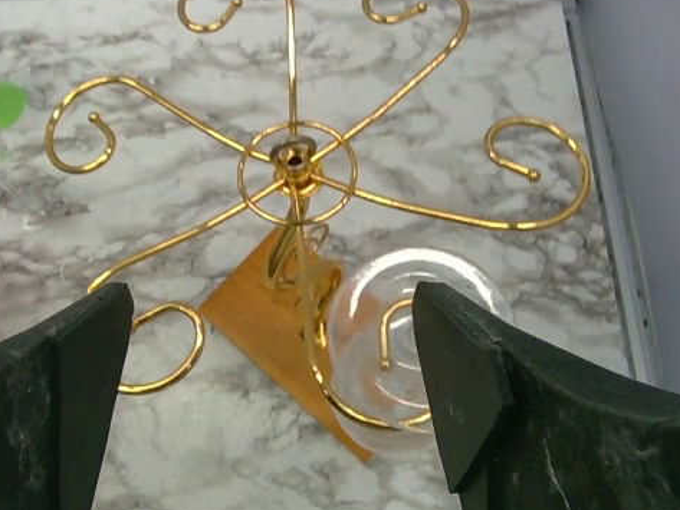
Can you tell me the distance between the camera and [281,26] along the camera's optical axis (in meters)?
0.704

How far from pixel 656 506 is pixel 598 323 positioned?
55.1cm

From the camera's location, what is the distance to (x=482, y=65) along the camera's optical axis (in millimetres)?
679

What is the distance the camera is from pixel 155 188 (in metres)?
0.620

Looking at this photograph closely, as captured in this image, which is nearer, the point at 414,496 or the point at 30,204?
the point at 414,496

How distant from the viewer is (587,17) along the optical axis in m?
0.740

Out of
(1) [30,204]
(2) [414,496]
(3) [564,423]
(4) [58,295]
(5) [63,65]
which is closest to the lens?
(3) [564,423]

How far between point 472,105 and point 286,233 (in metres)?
0.428

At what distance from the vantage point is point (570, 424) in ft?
0.236

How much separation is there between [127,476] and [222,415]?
10.0cm

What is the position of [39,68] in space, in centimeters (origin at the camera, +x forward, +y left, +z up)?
(68.3, 38.5, 23.9)

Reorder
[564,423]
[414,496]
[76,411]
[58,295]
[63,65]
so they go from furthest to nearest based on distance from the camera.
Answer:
[63,65] > [58,295] > [414,496] > [76,411] > [564,423]

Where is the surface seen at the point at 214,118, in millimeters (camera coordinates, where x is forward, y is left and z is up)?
(654, 148, 162)

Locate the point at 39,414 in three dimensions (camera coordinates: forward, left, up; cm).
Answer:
(9.2, 5.0, -2.7)

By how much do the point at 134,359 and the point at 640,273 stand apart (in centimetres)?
52.5

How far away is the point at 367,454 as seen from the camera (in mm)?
510

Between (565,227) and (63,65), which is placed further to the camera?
(63,65)

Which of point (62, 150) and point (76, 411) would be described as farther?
point (62, 150)

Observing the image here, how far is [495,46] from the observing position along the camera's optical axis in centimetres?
68.9

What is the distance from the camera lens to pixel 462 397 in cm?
11.3

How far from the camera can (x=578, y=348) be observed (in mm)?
558

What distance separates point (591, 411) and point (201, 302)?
534 millimetres

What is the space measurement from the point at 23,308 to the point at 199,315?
190mm
